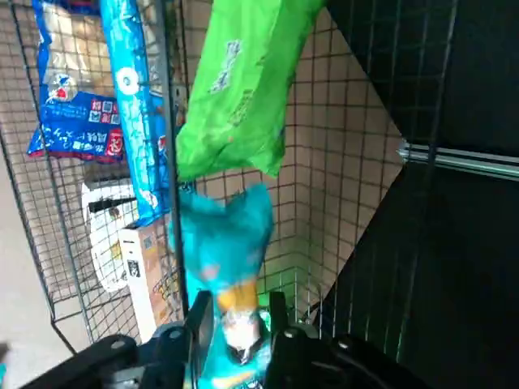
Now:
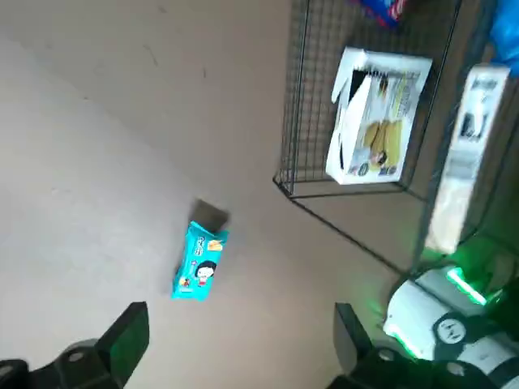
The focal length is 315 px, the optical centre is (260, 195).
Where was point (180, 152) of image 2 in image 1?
out of view
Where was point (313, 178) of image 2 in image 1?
[94, 285]
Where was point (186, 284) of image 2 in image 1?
out of view
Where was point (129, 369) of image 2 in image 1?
on the gripper
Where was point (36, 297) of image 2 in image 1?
out of view
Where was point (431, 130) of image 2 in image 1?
hidden
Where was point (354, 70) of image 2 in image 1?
[89, 203]
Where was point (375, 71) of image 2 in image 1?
[108, 200]
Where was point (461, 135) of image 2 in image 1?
[131, 274]
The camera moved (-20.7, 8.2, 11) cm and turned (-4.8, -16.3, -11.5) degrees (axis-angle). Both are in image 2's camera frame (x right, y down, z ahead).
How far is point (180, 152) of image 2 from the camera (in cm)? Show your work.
In image 1: out of view, so can't triangulate
Depth ≈ 38.8 cm
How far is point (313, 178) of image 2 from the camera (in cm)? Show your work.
In image 1: (94, 285)
Lens distortion: small
Corrected for the turn = (94, 285) rotated by (4.8, 16.3, 11.5) degrees = (187, 227)
Parallax in x = 187 - 313 = -126 px
Pixels from centre = 187 - 260 = -73 px
Depth = (focal length × move right - pixels from centre × move ahead) / parallax = (315 × (-20.7) - (-73) × 11) / (-126) = (-6520.5 - (-803)) / (-126) = -5717.5 / (-126) = 45.4 cm
